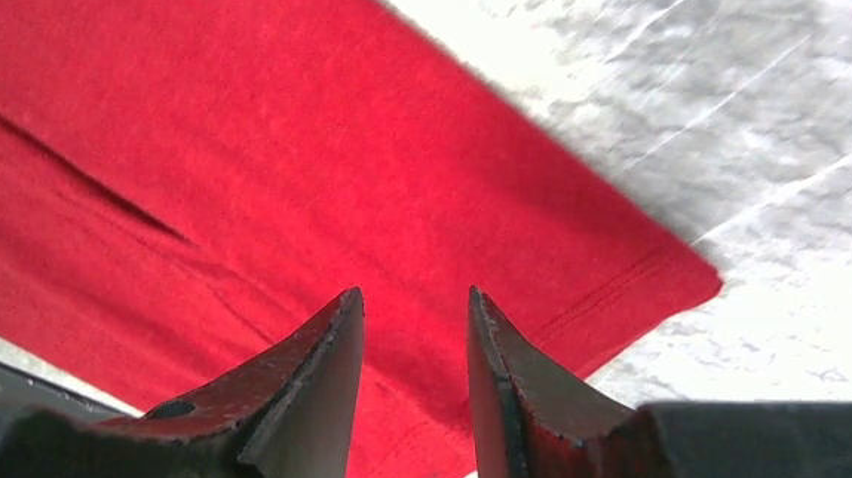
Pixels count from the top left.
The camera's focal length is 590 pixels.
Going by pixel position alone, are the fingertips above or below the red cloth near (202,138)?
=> In the image, the fingertips are below the red cloth near (202,138).
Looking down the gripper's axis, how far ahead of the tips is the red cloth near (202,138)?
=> Around 0.077 m forward.
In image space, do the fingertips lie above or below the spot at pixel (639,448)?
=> The fingertips appear above the spot at pixel (639,448) in the picture.
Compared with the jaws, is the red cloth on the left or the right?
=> Left, no doubt.
